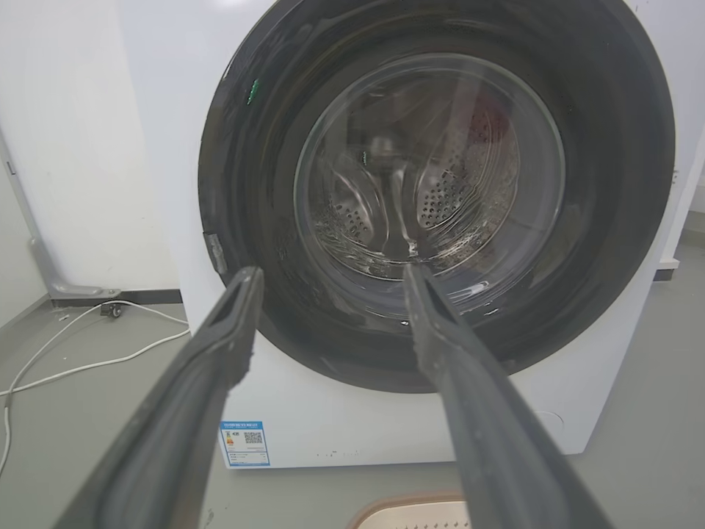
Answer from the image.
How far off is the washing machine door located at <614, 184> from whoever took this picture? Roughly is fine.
It's about 376 mm away.

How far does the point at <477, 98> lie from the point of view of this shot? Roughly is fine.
It's roughly 382 mm from the lens.

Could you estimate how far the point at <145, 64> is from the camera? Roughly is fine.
332 mm, roughly.

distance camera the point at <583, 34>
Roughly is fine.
309 mm or so.

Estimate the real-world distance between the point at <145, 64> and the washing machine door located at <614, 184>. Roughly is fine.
About 489 mm, straight-line.

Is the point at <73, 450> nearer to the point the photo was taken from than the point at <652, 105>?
no

